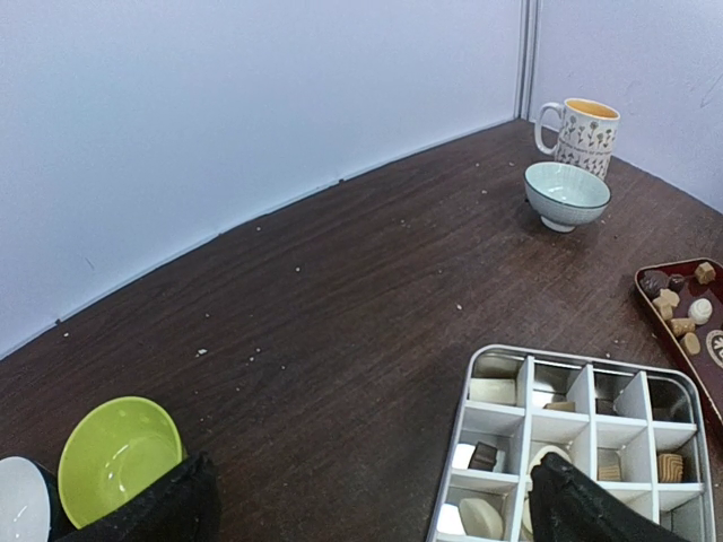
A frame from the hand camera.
1. Advance the TCP 20 centimetres along its approach direction: would it remain short of the chocolate at x=482, y=460? True or false?
False.
2. Identify whether the red tray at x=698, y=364 is left or right of the gripper in the image. Tell me briefly.
Pretty sure it's right.
3. What lateral correction lines the TCP up with the chocolate at x=482, y=460? Tell me briefly.
From here, 7.1 centimetres right.
4. what's the forward distance to the red tray from the fingertips along the tool axis
Tell me briefly.
Still 15.5 centimetres.
